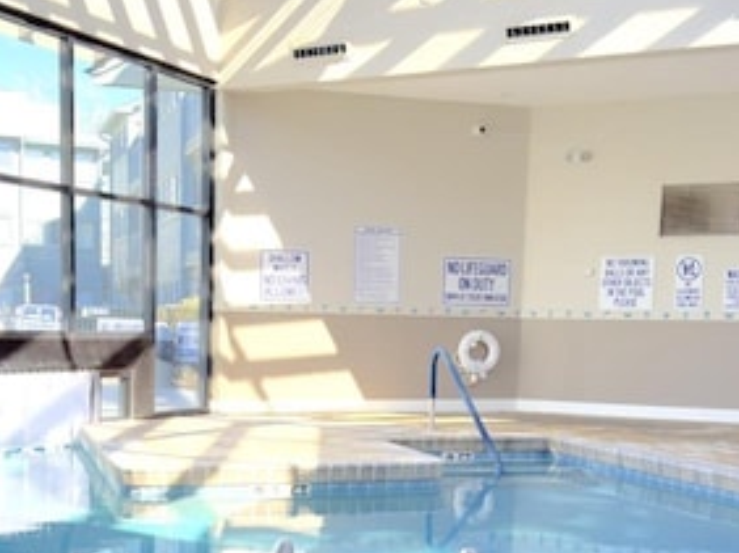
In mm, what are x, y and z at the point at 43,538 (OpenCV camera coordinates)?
(-1743, 1396, 5537)

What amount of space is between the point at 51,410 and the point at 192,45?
3.65m

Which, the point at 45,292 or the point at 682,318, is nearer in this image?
the point at 45,292

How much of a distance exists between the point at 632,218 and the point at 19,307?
234 inches

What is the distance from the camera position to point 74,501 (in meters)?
6.38

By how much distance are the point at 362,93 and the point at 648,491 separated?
5052 mm

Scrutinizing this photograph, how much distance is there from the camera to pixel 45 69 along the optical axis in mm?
8775

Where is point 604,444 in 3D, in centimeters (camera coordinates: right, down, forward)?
(183, 132, 832)

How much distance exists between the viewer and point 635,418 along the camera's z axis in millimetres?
10699

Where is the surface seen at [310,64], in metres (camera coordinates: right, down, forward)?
(-0.55, -1.92, 10.15)

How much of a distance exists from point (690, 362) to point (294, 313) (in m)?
3.90

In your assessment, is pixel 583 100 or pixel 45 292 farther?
pixel 583 100

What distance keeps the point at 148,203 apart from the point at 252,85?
1.62 meters

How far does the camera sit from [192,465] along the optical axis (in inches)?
261

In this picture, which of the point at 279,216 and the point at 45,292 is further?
the point at 279,216

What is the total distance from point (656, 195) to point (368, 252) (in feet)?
9.41

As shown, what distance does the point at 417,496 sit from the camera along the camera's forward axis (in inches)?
272

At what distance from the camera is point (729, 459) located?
754 cm

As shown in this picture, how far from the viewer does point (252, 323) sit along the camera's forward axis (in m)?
10.5

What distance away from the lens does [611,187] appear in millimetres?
10916

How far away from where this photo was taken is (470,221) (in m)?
11.1
